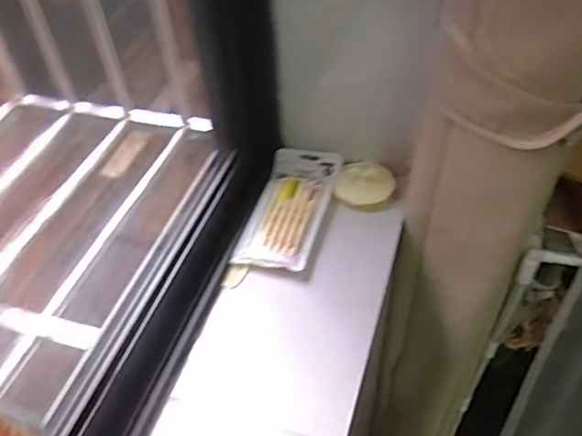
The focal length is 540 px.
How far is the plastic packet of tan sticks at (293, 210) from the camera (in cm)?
68.5
